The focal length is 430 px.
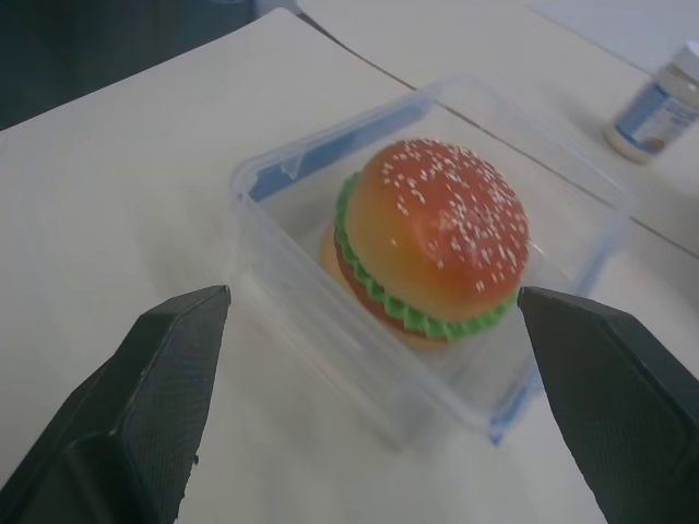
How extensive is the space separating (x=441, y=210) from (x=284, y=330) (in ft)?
0.294

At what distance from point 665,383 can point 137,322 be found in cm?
8.5

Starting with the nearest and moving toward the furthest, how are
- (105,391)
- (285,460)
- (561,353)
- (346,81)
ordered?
(105,391) < (561,353) < (285,460) < (346,81)

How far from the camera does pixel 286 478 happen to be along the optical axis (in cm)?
16.9

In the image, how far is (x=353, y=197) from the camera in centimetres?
19.2

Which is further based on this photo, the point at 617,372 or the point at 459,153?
the point at 459,153

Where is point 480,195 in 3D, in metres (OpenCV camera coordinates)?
(0.058, -0.030, 0.190)

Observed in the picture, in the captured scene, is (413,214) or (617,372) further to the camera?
(413,214)

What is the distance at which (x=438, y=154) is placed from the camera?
0.199 metres

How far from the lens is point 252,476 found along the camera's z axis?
166 mm

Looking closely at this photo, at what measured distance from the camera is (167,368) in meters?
0.068

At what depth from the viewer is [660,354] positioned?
6.7 centimetres

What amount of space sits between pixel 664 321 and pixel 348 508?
0.234 m

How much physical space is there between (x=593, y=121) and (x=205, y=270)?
38.1 cm

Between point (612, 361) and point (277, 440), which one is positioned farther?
point (277, 440)

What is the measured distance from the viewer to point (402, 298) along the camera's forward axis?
180 mm

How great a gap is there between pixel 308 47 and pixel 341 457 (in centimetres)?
30.9

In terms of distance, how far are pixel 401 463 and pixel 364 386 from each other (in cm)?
3.6

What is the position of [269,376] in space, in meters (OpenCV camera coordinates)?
(-0.035, 0.049, 0.189)

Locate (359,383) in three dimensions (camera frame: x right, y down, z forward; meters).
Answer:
(0.005, 0.055, 0.197)

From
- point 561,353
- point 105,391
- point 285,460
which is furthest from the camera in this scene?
point 285,460

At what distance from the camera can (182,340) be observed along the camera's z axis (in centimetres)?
7.5

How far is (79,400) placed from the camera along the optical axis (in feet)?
0.200
